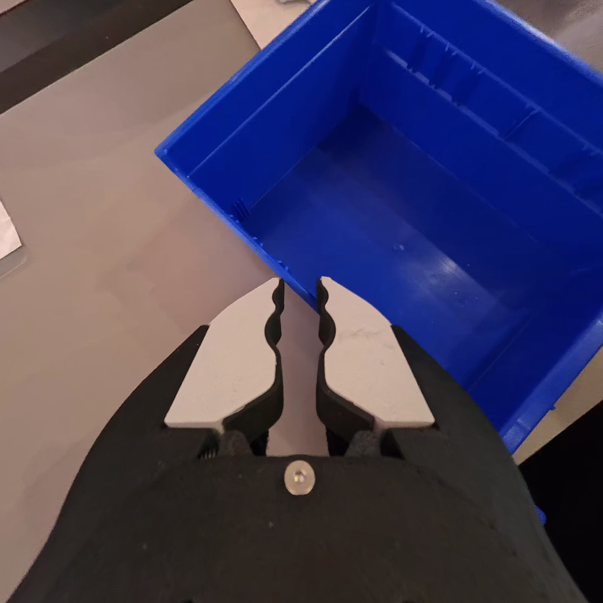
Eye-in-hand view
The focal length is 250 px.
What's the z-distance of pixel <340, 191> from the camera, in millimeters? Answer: 248 millimeters
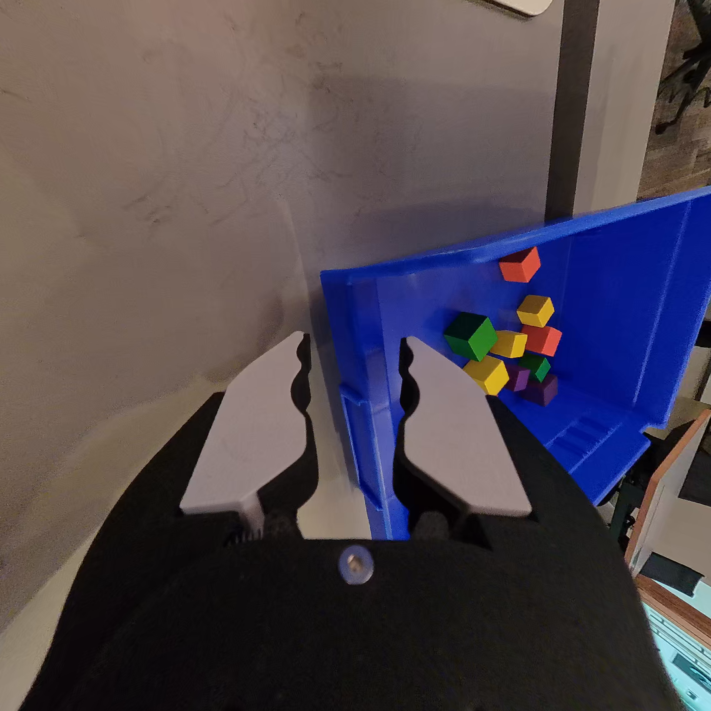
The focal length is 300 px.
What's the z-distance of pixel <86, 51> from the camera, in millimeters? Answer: 101 millimeters
